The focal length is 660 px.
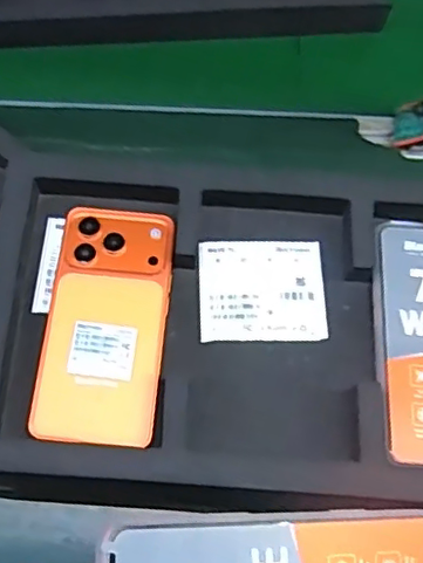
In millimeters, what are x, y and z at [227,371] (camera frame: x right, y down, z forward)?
(10, 57, 417)

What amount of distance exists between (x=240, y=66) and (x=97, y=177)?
226 mm

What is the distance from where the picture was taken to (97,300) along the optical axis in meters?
0.434

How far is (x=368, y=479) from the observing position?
0.389 meters

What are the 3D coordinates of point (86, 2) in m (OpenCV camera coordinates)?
(-0.111, -0.243, 0.597)

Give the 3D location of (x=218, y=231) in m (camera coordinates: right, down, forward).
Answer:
(0.004, -0.034, 0.472)

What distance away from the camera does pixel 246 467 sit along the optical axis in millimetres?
386

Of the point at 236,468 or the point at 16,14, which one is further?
the point at 16,14

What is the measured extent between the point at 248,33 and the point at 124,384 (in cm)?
36.1

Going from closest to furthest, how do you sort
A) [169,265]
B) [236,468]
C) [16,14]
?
[236,468], [169,265], [16,14]

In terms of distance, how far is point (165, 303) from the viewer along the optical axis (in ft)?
1.433

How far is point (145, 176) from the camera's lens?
18.50 inches

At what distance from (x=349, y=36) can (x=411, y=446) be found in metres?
0.391

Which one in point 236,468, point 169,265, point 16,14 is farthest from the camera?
point 16,14

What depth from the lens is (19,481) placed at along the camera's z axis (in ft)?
1.245

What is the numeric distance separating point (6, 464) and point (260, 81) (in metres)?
0.409

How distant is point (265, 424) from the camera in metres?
0.399

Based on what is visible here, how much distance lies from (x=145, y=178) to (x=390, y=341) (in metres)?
0.198

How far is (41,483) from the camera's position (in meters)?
0.379

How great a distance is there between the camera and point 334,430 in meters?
0.401

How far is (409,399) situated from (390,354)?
0.031 meters

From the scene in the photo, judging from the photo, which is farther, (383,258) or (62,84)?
(62,84)

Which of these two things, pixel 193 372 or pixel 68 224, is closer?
pixel 193 372
